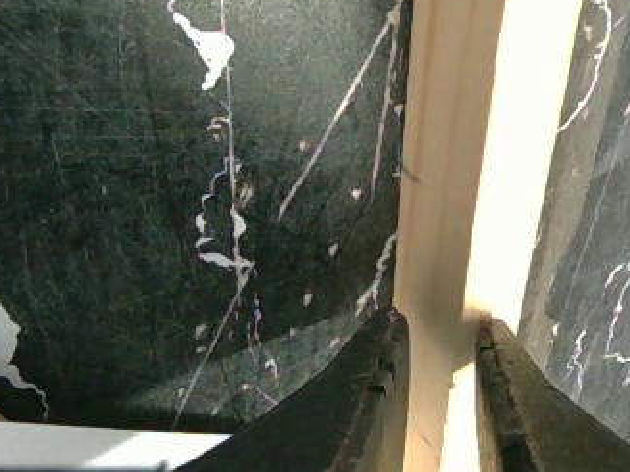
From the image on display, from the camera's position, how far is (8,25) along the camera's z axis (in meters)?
0.097

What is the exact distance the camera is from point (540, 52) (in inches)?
4.50

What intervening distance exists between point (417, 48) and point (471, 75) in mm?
12

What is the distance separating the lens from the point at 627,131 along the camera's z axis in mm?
168

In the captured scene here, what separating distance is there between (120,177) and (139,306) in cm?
2.4

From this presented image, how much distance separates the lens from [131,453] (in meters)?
0.142

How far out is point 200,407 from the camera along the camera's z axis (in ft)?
0.495

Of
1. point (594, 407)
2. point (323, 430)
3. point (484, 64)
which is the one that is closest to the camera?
point (323, 430)

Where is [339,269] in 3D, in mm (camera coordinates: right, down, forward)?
(5, 6, 148)

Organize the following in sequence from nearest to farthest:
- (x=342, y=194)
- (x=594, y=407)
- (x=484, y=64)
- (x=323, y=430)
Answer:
1. (x=323, y=430)
2. (x=484, y=64)
3. (x=342, y=194)
4. (x=594, y=407)

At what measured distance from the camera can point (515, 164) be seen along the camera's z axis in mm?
125

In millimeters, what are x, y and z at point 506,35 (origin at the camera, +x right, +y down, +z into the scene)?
(26, -27, 109)

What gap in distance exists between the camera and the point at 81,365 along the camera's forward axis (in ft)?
0.432

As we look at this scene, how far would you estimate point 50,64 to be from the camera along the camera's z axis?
0.102 m

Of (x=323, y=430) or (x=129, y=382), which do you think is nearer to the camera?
(x=323, y=430)

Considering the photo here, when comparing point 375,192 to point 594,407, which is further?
point 594,407

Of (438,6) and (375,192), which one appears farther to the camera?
(375,192)

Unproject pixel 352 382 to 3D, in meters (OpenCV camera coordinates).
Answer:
(0.005, 0.018, 0.105)

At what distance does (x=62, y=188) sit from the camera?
0.112m

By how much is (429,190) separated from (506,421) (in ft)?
0.174

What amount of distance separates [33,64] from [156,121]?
17 mm

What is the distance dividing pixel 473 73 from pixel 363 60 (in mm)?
17
